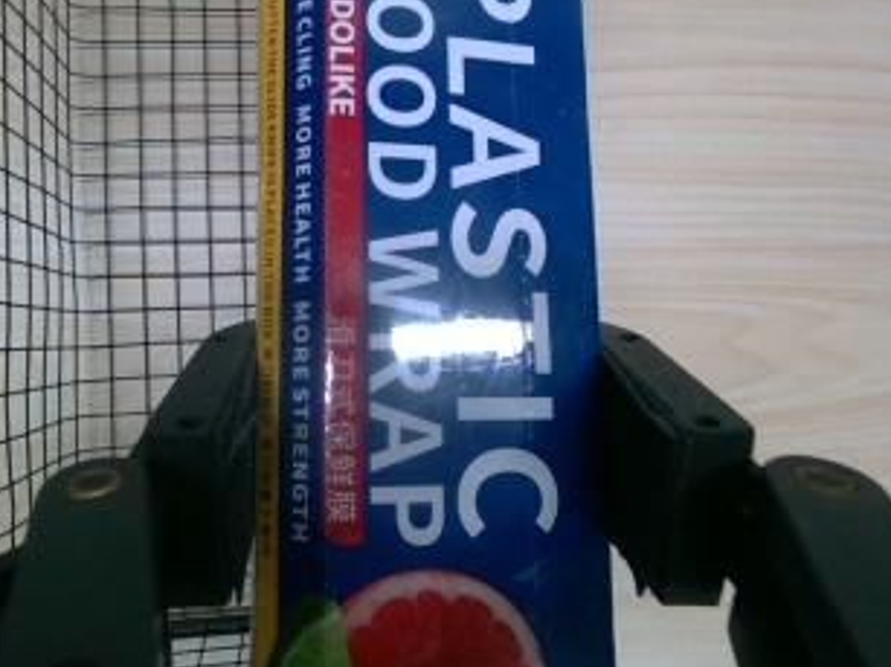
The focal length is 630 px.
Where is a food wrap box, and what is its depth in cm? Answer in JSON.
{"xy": [433, 546], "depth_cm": 7.9}
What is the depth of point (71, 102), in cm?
24.0
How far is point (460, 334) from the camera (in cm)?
8.5
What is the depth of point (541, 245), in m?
0.089
